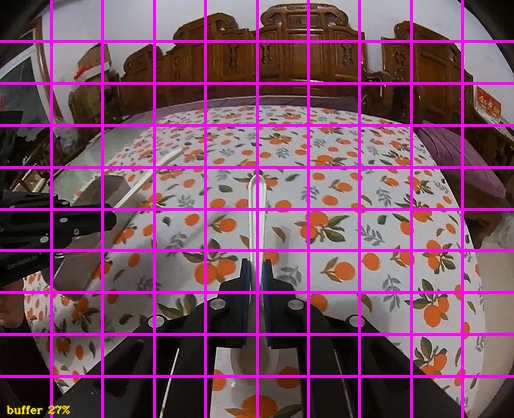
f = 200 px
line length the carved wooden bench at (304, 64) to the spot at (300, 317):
1249 mm
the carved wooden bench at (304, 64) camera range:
870 mm
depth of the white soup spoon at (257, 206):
143 mm
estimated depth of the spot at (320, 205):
240 mm
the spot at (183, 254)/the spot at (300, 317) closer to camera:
the spot at (300, 317)
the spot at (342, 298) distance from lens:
160 mm
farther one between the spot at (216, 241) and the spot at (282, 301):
the spot at (216, 241)
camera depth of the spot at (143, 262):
213 mm
